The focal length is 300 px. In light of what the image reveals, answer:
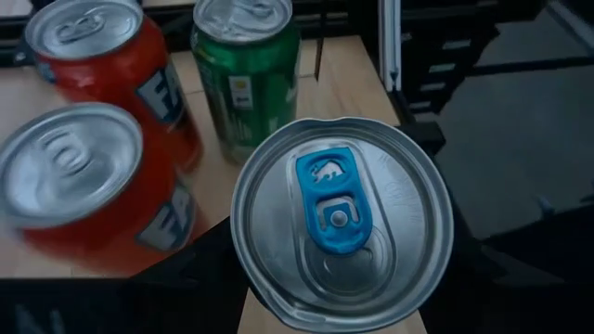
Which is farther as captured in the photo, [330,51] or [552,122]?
[552,122]

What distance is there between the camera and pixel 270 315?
7.87 inches

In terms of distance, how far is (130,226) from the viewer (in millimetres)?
115

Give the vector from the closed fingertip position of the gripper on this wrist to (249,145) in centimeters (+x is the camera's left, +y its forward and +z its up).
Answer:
(4.6, 10.7, 3.7)

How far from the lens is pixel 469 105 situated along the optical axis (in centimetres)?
125.7

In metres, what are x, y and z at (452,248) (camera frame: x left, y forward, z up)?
(-0.037, 0.073, -0.019)

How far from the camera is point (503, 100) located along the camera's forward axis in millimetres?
1272

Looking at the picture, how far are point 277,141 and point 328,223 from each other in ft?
0.091

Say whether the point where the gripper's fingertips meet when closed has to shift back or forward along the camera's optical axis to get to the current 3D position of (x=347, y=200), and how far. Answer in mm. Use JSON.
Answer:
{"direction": "back", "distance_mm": 28}

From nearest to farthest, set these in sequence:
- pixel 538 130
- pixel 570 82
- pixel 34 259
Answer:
pixel 34 259 → pixel 538 130 → pixel 570 82

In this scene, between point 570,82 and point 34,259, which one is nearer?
point 34,259

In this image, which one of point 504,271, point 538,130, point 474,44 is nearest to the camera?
point 504,271

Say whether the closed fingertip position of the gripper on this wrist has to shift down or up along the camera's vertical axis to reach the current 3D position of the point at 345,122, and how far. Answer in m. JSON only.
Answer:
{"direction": "up", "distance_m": 0.033}

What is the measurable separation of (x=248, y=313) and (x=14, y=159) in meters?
0.153

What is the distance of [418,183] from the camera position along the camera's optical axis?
8.2 cm

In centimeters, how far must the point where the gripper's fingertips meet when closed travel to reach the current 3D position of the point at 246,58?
9.7

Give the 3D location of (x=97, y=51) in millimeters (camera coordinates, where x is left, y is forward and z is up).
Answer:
(97, 143, 57)

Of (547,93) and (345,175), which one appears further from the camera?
(547,93)

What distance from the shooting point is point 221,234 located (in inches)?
3.16

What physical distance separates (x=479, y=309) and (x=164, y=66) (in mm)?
181

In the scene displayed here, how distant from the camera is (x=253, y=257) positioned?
0.079m

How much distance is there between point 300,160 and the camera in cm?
8.5

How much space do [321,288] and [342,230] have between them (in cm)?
1.6

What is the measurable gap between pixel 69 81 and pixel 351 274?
0.161m

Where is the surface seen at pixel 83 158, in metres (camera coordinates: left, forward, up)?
(0.076, 0.105, 0.004)

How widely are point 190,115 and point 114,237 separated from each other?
0.417 feet

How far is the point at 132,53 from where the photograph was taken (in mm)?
152
